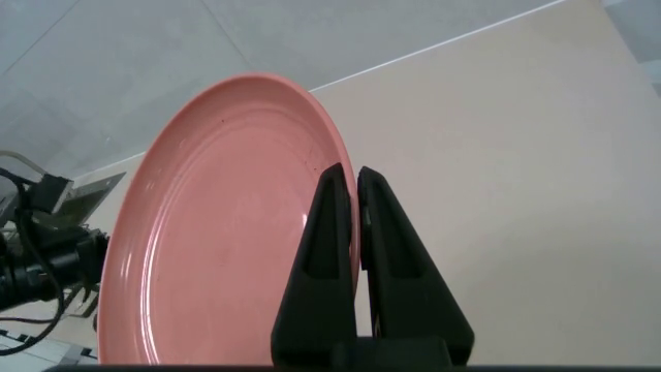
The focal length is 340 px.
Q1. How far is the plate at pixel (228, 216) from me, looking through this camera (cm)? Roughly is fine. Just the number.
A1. 16

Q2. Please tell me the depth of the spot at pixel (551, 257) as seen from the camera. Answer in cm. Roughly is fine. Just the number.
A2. 28

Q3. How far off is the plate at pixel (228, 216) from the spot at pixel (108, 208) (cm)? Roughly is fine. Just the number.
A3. 96

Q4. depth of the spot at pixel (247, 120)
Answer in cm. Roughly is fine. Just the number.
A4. 17

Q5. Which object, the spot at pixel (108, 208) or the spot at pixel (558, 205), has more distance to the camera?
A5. spot at pixel (108, 208)

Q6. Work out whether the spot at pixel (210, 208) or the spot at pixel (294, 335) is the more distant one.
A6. spot at pixel (210, 208)

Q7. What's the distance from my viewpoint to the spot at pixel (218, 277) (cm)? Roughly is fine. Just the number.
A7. 16

